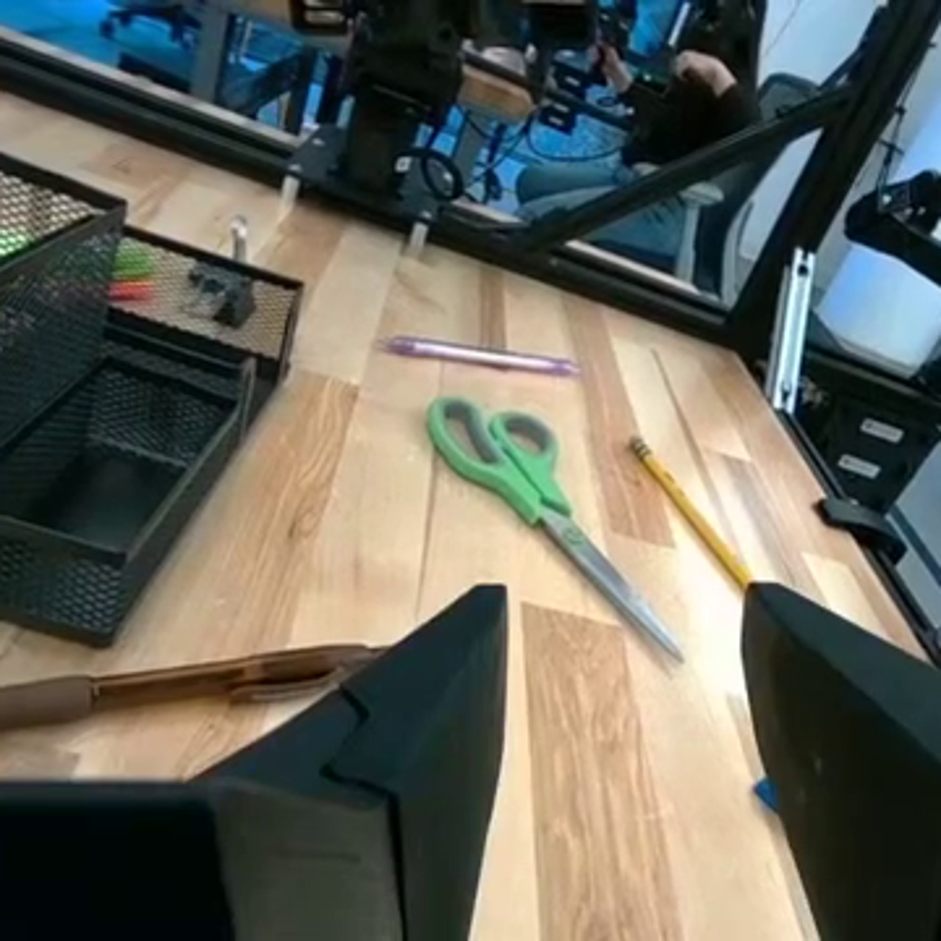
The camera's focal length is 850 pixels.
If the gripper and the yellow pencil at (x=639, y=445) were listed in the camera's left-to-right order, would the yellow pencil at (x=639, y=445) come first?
no
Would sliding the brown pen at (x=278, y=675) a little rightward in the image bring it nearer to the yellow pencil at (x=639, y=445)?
yes
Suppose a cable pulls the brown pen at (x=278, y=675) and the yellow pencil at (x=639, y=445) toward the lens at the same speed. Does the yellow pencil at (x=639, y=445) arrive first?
no
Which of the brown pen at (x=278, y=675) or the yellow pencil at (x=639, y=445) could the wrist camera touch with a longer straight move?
the yellow pencil
